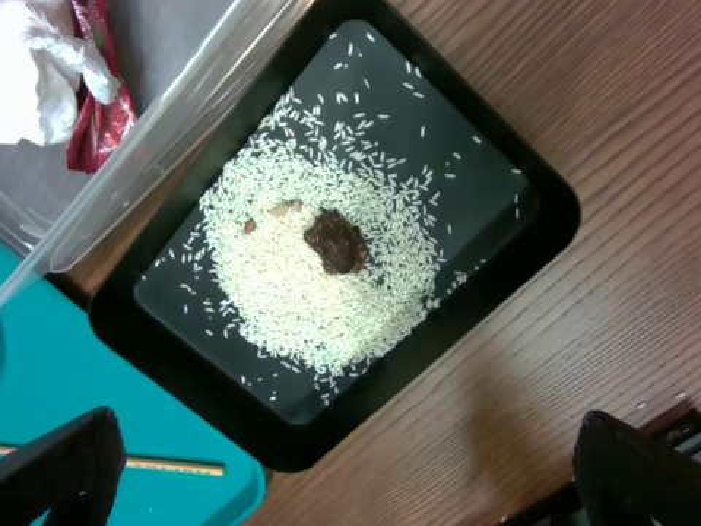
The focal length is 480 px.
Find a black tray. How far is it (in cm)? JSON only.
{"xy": [209, 370], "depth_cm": 35.6}
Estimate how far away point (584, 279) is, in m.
0.312
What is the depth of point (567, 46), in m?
0.268
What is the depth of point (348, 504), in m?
0.396
